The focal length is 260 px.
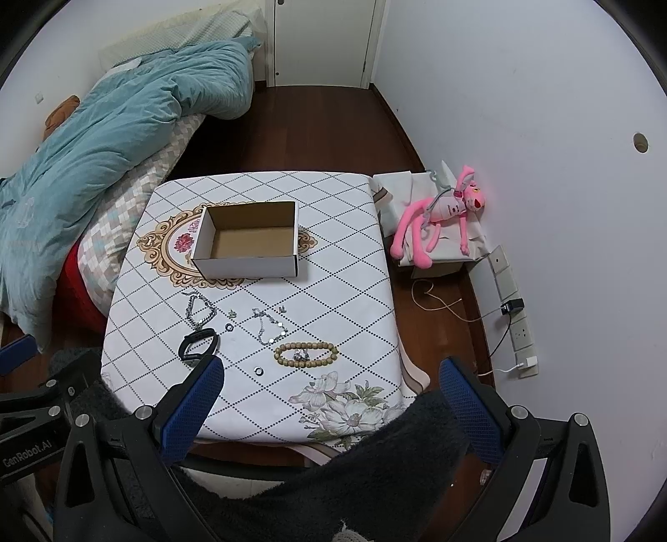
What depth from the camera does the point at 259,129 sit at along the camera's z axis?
4.661ft

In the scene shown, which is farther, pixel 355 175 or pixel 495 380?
pixel 495 380

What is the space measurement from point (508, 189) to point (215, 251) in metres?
0.85

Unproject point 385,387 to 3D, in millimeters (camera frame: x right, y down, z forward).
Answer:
(87, 168, 385)

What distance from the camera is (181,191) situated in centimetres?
54.1

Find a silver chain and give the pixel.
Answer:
[200, 311]

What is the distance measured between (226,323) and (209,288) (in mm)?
77

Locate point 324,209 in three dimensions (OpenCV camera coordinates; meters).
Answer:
(-0.017, -0.161, 0.543)

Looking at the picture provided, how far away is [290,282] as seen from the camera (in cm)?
45.7

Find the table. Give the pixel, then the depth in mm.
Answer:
(346, 300), 452 mm

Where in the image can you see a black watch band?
(199, 342)

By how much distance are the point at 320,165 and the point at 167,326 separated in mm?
1159

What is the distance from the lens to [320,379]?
1.267 feet

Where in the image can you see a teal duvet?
(104, 138)

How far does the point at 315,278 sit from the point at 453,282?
0.77 meters

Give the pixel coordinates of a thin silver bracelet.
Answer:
(269, 325)

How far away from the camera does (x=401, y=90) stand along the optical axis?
1.31 m

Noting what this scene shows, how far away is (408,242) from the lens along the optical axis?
2.728 ft

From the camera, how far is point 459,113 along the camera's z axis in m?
0.80

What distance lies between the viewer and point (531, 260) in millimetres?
587

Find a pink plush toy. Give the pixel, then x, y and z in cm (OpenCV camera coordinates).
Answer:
(438, 217), at (39.2, -24.3, 86.9)

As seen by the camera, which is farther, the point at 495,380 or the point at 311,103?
the point at 311,103
